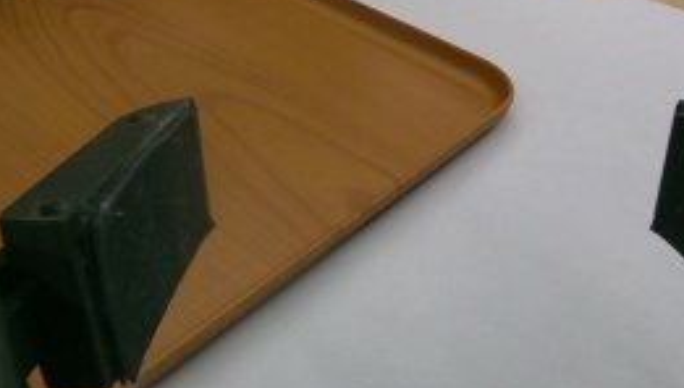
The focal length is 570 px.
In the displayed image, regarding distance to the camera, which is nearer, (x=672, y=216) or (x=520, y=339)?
(x=672, y=216)

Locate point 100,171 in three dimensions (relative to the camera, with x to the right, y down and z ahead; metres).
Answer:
(-0.031, -0.003, 0.078)

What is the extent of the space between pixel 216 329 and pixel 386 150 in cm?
11.4

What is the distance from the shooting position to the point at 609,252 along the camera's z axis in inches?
8.59

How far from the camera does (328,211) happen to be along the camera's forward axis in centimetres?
23.0

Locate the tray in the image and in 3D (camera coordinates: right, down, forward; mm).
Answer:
[245,85], at (-49, -56, 296)

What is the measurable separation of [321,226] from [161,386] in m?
0.077

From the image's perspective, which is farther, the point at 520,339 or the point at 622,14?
the point at 622,14

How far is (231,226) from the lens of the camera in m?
0.223

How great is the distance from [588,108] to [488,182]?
9.2 centimetres

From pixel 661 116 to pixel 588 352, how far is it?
0.171 meters

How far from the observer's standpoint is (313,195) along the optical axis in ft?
0.778

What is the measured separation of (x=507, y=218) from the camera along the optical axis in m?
0.232

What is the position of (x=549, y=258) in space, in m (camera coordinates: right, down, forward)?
(0.081, 0.025, 0.217)

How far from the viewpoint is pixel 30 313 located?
0.072 metres

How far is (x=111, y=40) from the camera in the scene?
0.326m

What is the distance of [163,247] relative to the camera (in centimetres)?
8.8

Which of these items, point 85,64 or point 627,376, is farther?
point 85,64
